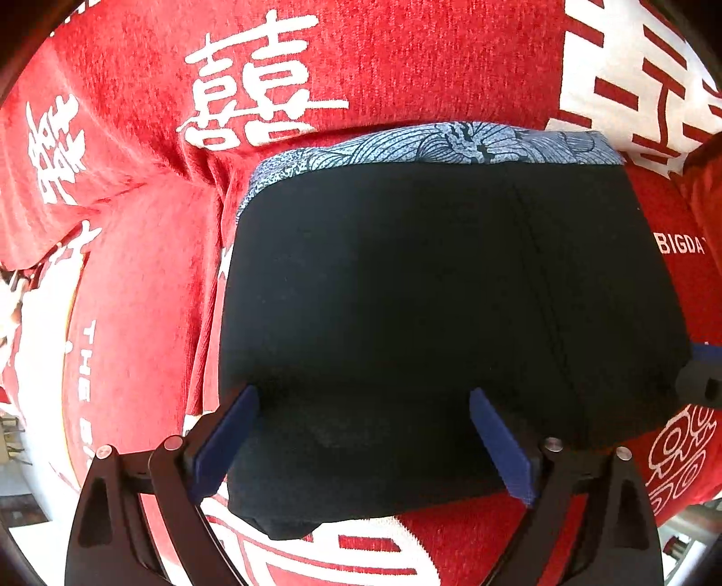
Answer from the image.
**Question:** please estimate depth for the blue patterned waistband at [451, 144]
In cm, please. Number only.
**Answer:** 12.8

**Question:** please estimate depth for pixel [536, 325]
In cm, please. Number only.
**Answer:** 10.4

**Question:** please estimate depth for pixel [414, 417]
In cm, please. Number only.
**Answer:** 10.2

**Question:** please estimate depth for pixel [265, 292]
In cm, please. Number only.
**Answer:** 12.0

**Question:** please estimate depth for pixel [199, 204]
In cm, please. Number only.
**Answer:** 26.7

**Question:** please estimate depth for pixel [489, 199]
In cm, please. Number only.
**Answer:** 11.9

